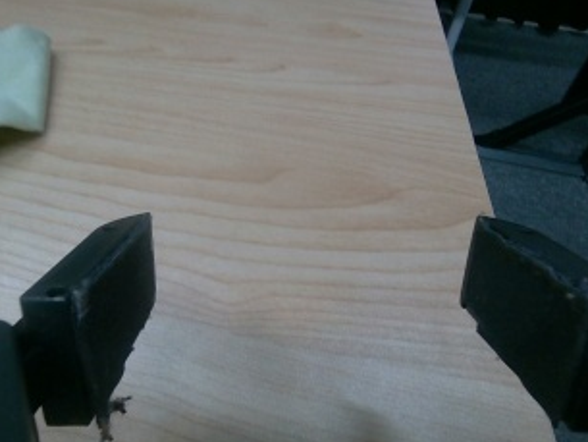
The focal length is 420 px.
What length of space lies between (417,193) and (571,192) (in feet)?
3.818

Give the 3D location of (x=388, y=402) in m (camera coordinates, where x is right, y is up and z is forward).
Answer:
(0.028, -0.054, 0.127)

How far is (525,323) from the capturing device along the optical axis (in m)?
0.079

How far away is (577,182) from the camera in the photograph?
117.0 centimetres

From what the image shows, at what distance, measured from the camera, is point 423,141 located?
0.729ft

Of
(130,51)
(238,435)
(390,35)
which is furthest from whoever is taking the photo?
(390,35)

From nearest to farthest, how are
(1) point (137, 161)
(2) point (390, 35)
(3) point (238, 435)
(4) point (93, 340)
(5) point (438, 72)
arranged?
(4) point (93, 340)
(3) point (238, 435)
(1) point (137, 161)
(5) point (438, 72)
(2) point (390, 35)

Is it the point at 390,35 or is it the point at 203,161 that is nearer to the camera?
the point at 203,161

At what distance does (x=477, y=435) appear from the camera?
0.405 feet

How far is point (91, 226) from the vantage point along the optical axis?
158mm

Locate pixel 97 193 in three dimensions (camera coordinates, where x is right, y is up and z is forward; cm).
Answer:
(-8.2, 1.1, 17.0)

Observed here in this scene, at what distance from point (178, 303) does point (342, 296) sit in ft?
0.188

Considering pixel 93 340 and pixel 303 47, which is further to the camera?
pixel 303 47

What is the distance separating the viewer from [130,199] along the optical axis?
0.557ft

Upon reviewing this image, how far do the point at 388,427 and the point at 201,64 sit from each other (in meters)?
0.220

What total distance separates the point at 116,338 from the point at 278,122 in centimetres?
16.4

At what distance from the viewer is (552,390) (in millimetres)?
74

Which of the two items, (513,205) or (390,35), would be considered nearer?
(390,35)

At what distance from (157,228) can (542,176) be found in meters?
1.249

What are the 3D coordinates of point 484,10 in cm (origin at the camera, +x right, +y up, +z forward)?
(74.6, 82.7, 168.8)

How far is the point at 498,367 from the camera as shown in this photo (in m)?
0.139

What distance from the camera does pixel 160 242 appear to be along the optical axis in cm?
15.7

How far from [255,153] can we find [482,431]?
0.141m
